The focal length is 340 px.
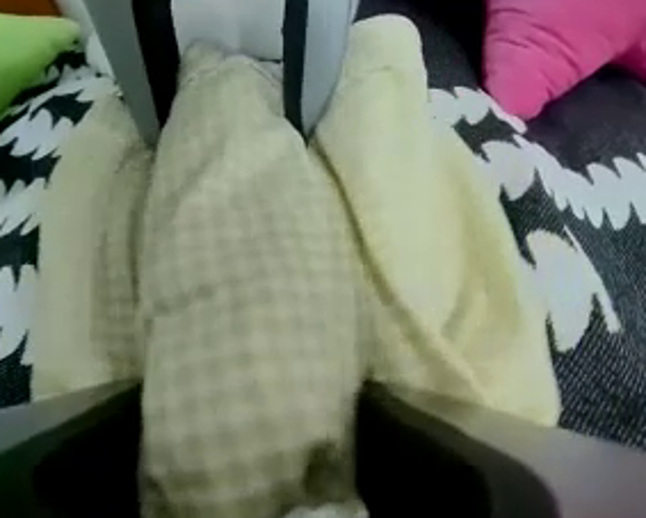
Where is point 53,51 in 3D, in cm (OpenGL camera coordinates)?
(-24.1, 18.6, -21.6)

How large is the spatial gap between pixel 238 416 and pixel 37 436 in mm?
43

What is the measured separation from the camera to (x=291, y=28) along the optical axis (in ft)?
0.370

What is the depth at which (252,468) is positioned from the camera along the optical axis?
0.240 ft

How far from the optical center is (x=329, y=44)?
11.3 cm

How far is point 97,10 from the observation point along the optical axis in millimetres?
95

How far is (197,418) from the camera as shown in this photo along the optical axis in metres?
0.075

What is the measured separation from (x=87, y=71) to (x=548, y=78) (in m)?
0.352

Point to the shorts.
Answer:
(243, 286)

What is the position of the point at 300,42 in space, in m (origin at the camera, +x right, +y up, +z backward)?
(-0.006, 0.079, -0.111)

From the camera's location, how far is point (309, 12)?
0.345ft

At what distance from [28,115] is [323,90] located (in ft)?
0.719

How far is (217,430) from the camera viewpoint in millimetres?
75

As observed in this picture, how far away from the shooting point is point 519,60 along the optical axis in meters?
0.205
